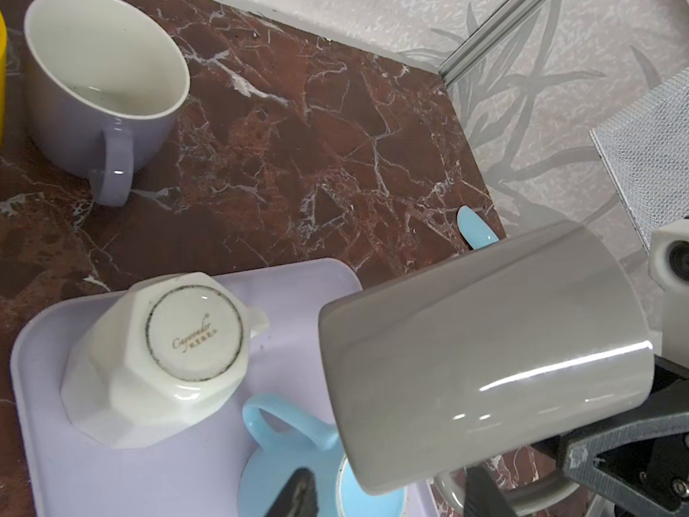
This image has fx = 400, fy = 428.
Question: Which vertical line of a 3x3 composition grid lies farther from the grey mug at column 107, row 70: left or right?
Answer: right

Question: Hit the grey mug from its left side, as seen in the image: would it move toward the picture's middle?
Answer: yes

